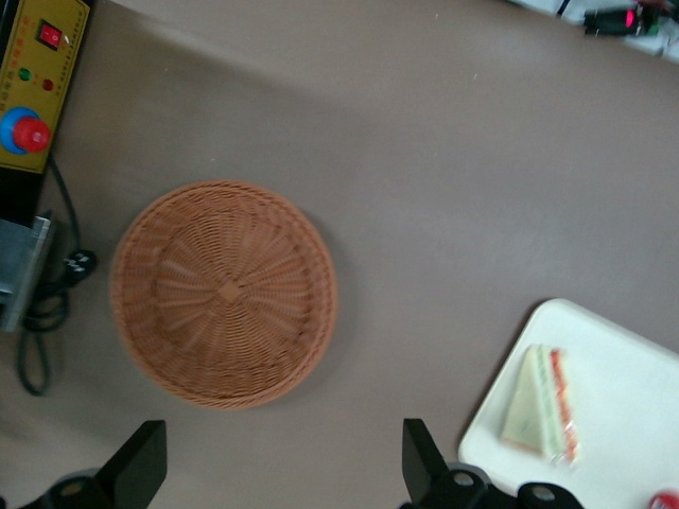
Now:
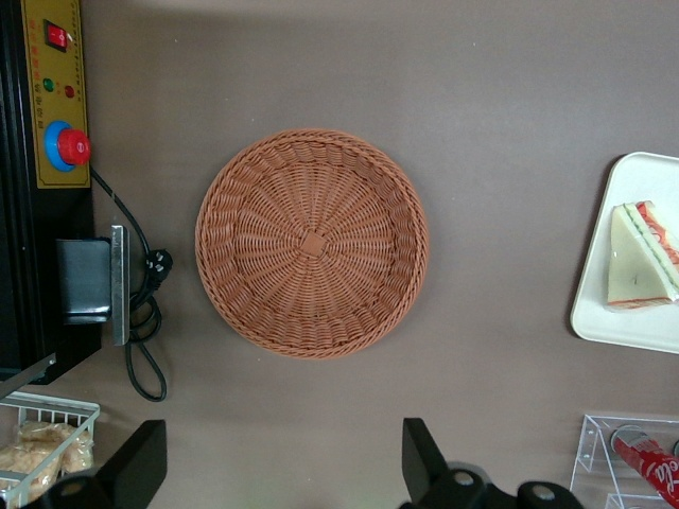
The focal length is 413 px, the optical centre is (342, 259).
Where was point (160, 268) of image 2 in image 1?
[80, 269]
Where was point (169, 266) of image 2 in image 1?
[92, 269]
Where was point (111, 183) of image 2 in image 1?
[65, 176]
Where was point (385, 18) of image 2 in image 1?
[359, 107]
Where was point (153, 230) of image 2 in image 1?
[88, 231]
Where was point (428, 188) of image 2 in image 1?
[356, 272]
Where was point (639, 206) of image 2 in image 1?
[553, 352]
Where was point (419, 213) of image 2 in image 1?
[332, 295]
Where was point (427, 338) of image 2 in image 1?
[315, 417]
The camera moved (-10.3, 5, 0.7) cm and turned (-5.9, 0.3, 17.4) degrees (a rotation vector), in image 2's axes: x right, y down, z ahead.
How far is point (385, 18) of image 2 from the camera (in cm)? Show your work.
Same point in image 1: (359, 107)
Lens distortion: small
With the camera's turn undone = (359, 107) rotated by (5.9, -0.3, -17.4) degrees = (303, 60)
Shift in x = 303 - 385 = -82 px
Pixels from centre = 303 - 342 = -39 px
Depth = (focal length × move right - pixels from centre × move ahead) / shift = (413 × (-10.3) - (-39) × 0.7) / (-82) = (-4253.9 - (-27.3)) / (-82) = -4226.6 / (-82) = 51.5 cm
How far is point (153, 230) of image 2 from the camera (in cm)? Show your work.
Same point in image 1: (88, 231)
Lens distortion: small
With the camera's turn undone = (88, 231) rotated by (5.9, -0.3, -17.4) degrees = (81, 267)
Shift in x = 81 - 153 = -72 px
Pixels from centre = 81 - 342 = -261 px
Depth = (focal length × move right - pixels from centre × move ahead) / shift = (413 × (-10.3) - (-261) × 0.7) / (-72) = (-4253.9 - (-182.7)) / (-72) = -4071.2 / (-72) = 56.5 cm
